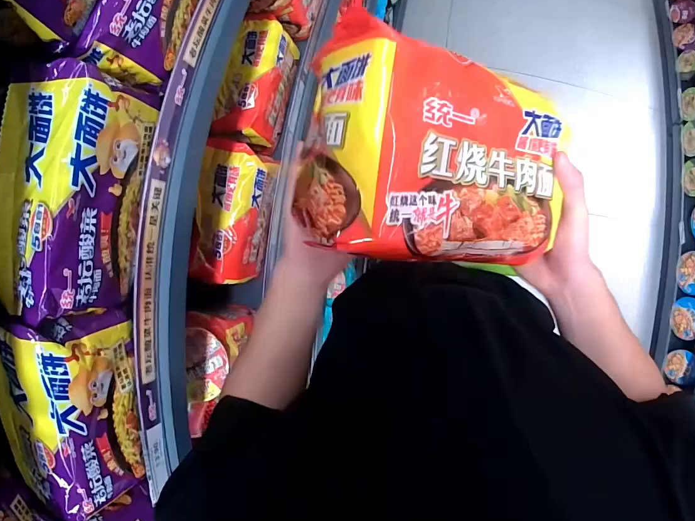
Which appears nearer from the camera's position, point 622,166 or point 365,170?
point 365,170

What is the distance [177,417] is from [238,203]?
321mm

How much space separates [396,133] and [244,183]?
1.333 feet

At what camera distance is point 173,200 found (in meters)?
0.364

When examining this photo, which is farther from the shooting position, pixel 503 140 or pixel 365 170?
pixel 503 140

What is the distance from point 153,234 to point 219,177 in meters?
0.233

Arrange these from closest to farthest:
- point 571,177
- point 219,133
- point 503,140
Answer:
point 503,140 < point 571,177 < point 219,133

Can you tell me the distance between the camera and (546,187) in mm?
278

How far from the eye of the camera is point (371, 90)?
20.3cm

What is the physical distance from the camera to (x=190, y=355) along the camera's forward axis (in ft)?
1.707

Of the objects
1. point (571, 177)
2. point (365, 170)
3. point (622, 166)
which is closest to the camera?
point (365, 170)

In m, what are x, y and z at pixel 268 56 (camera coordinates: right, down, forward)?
(-0.145, -0.329, 0.563)

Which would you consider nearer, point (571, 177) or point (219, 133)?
point (571, 177)

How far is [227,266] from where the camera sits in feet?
1.899

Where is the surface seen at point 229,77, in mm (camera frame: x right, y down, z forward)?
(-209, -296, 570)

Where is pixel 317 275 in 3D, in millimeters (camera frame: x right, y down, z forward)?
(-32, 16, 413)

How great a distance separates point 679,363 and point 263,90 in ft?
5.885

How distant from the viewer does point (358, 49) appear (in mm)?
207

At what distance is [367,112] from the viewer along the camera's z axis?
8.08 inches

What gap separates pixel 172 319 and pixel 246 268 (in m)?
0.251

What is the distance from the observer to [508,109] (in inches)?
9.63

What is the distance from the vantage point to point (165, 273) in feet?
1.201

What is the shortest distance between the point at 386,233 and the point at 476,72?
0.128m
